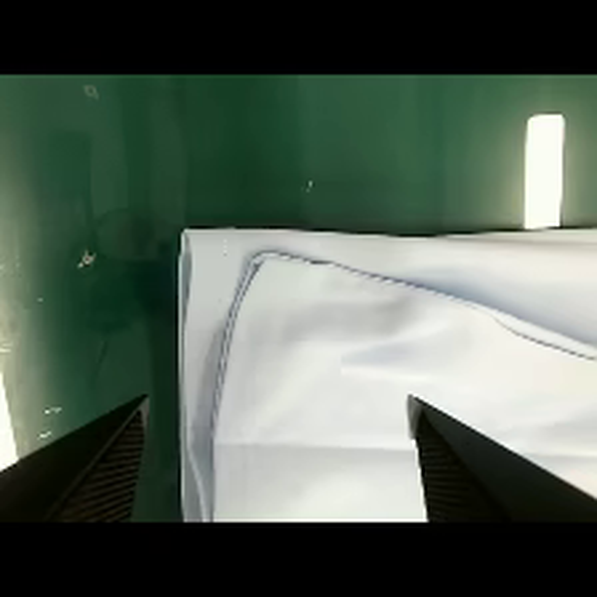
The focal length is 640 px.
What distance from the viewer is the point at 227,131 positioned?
0.869 feet

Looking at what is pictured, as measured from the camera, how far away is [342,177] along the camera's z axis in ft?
0.925

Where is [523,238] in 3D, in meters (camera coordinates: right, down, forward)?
(0.119, -0.034, 0.311)

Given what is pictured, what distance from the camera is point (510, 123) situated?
0.300 m

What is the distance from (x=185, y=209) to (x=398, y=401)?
0.423 ft

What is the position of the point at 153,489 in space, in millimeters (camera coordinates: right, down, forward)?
(-57, 82, 290)

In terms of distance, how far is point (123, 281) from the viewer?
0.874 feet

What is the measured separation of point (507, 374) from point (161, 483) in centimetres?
17.0

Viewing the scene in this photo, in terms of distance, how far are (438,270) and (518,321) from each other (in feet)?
0.163

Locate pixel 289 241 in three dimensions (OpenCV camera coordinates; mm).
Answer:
(5, -29, 273)

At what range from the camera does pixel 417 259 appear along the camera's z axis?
286 mm

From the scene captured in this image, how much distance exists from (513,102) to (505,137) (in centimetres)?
1.6

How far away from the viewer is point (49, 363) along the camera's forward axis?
266 mm

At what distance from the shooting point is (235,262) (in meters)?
0.270

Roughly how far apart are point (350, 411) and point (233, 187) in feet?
0.370

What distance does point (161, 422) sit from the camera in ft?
0.932

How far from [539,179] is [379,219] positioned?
0.284 feet

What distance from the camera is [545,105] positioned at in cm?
30.4
